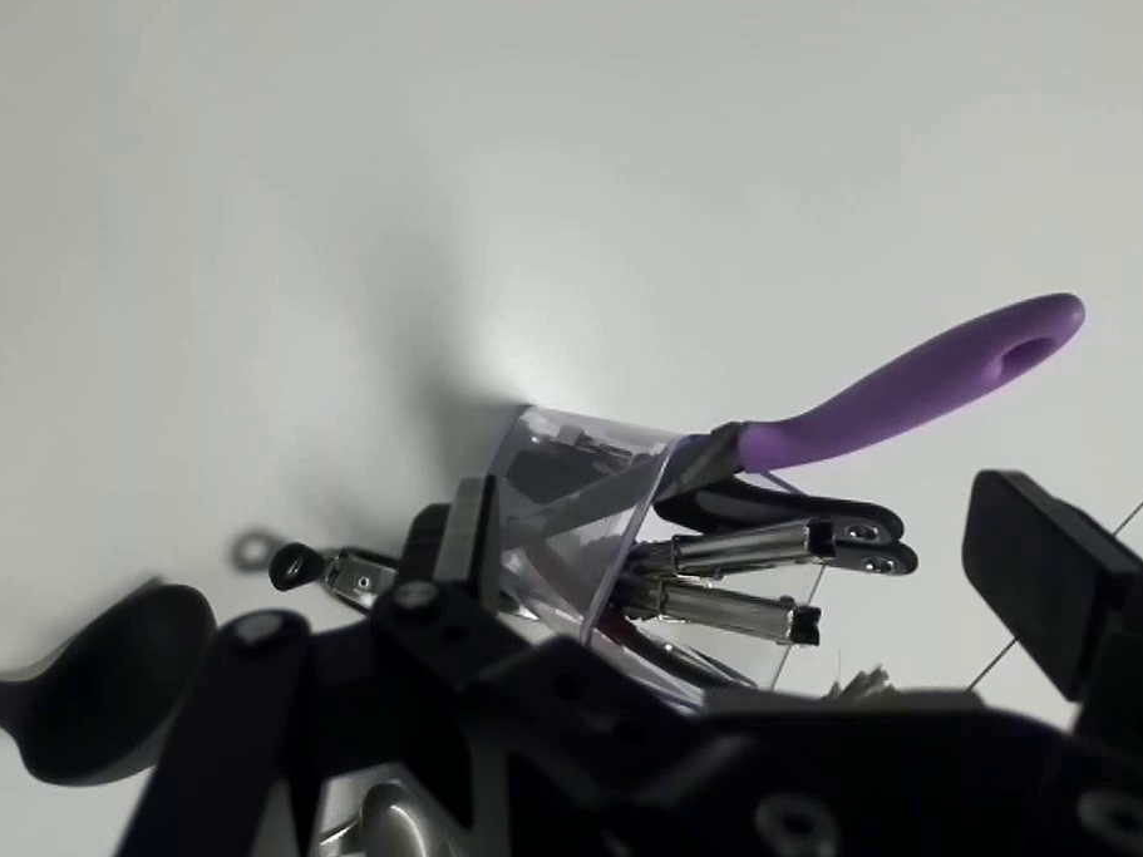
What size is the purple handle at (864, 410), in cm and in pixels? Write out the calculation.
Real size ≈ 13.5 cm
Edge pixels: (743, 467), (1082, 308)
Size in pixels = √((1082 − 743)² + (467 − 308)²) = 374 px
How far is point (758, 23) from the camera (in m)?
0.541
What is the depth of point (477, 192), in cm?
46.8
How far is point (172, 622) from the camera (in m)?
0.410
